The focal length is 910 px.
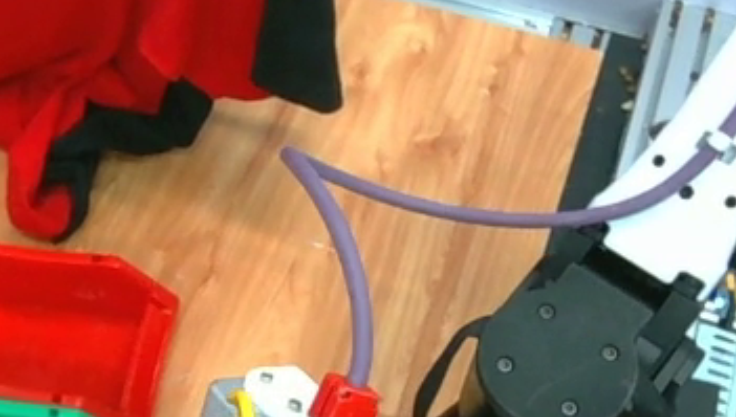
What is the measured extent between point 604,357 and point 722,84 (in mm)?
134

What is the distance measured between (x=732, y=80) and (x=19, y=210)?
1.681ft

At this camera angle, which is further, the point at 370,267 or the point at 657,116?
the point at 657,116

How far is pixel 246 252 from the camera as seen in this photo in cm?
74.8

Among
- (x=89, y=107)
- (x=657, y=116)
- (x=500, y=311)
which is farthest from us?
(x=657, y=116)

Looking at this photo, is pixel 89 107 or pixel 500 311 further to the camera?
pixel 89 107

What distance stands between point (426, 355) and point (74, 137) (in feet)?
1.077

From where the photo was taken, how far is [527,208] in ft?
2.604

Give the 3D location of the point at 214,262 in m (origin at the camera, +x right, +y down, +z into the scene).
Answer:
(-0.128, 0.045, 0.740)

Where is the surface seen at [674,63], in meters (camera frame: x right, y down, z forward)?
(0.275, -0.128, 0.894)

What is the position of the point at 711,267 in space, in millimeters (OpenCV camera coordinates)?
(144, 26, 404)

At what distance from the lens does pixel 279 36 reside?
63.2 cm

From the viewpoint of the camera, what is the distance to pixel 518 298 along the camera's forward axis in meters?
0.352

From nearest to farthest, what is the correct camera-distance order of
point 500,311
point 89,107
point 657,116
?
1. point 500,311
2. point 89,107
3. point 657,116

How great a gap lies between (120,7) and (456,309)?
0.343 m

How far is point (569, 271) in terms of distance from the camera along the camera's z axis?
360 mm

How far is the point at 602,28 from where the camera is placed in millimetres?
949

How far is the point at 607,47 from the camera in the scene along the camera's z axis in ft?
3.057

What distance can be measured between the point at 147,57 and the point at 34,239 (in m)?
0.201

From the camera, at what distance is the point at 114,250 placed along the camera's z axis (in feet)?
2.426

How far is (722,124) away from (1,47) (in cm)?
52.5

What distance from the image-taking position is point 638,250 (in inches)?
16.13
